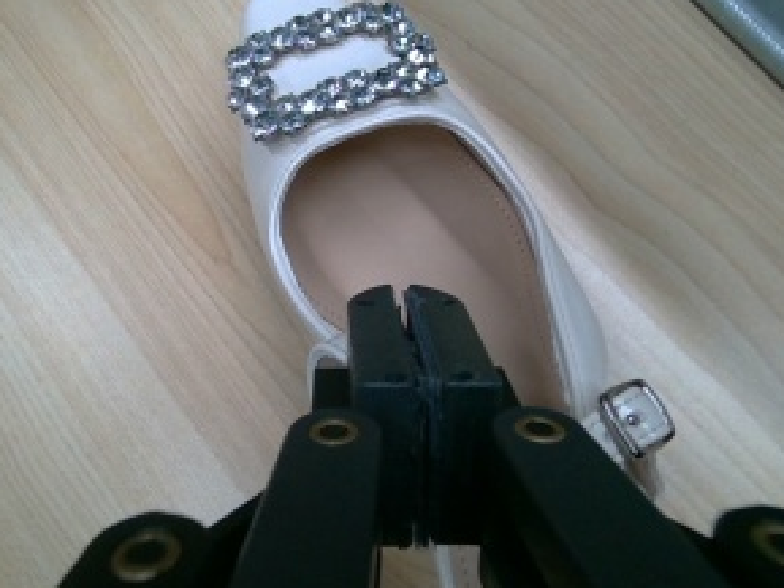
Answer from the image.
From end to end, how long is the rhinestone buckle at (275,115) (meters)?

Estimated 0.056 m.

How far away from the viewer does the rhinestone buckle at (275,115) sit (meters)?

Looks like 0.152 m.

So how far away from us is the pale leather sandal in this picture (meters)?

Its depth is about 0.181 m.

